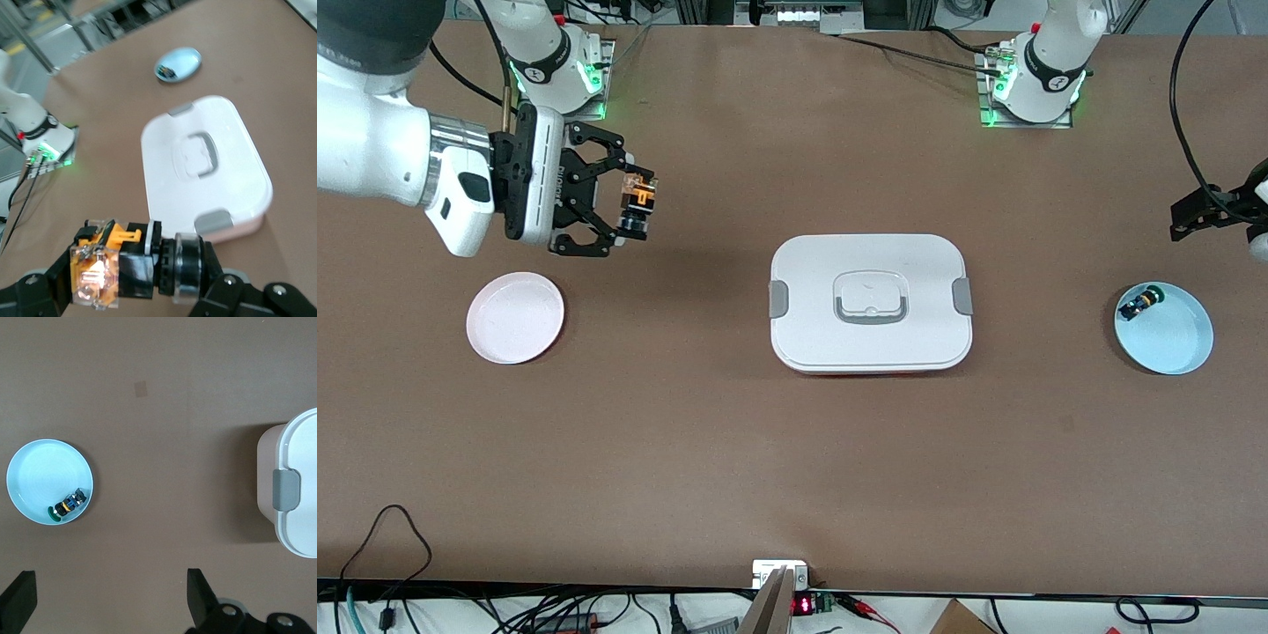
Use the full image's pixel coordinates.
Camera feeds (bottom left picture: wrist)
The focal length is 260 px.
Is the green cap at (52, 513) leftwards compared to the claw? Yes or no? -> yes
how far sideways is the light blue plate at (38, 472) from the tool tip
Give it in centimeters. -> In the left-right direction, the light blue plate at (38, 472) is displaced from the claw by 18.6 cm to the left.
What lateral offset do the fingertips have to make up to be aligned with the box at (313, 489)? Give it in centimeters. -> Relative to the jaws, the side-to-side position of the box at (313, 489) is 28.6 cm to the right.
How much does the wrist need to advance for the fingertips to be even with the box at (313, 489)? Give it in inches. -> Moving straight along its axis, the tool tip reaches the level of the box at (313, 489) after 8.7 in.
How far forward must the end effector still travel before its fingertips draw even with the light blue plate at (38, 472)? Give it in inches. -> In the gripper's forward direction, the gap from the tips to the light blue plate at (38, 472) measures 15.4 in.
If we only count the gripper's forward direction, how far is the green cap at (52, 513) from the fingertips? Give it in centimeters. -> Moving straight along its axis, the tool tip reaches the level of the green cap at (52, 513) after 36.7 cm.
